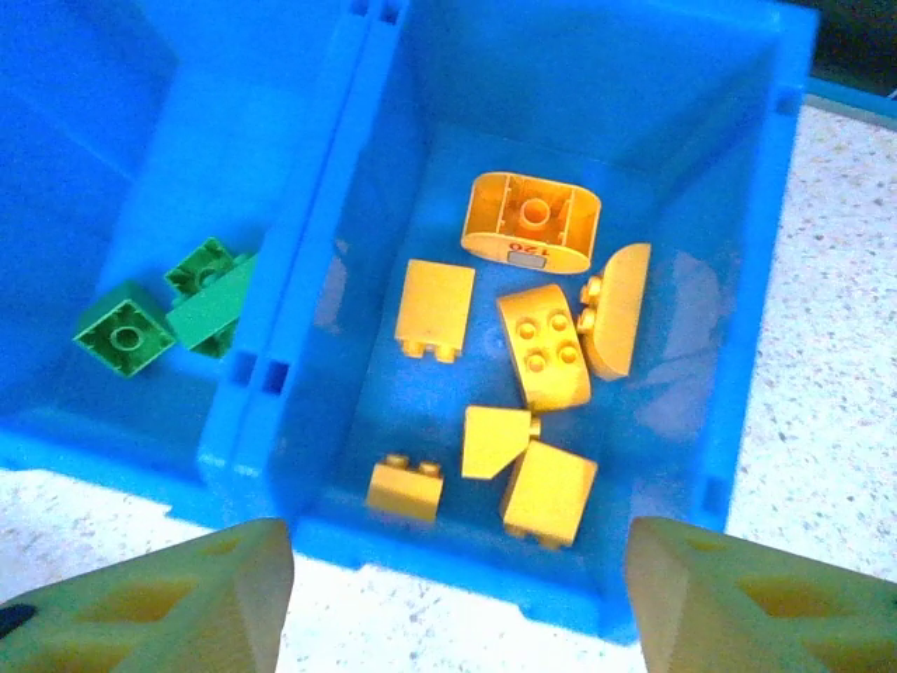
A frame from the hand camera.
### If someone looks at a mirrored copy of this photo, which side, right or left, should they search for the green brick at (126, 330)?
right

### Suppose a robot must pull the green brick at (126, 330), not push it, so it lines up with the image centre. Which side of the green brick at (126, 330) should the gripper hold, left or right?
right

